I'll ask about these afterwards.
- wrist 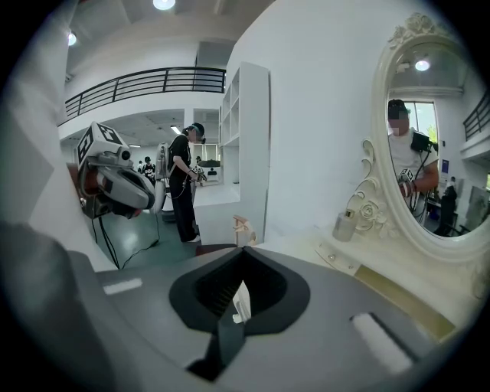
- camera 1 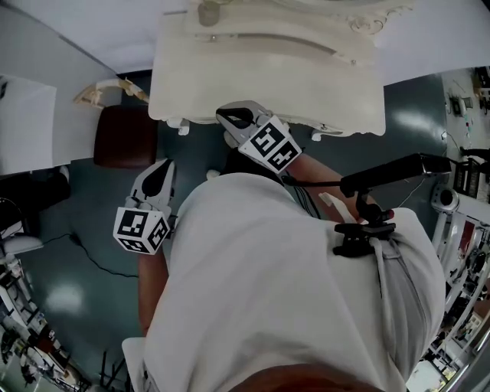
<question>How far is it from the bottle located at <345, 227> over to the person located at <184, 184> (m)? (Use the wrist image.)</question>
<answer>1.424 meters.</answer>
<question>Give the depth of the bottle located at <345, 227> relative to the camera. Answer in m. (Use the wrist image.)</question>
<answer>0.288 meters.</answer>
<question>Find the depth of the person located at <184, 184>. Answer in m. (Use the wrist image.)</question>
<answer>1.249 meters.</answer>
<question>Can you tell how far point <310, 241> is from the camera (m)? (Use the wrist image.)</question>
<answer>0.449 meters.</answer>
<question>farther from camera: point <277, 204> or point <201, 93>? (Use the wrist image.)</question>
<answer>Point <201, 93>.</answer>
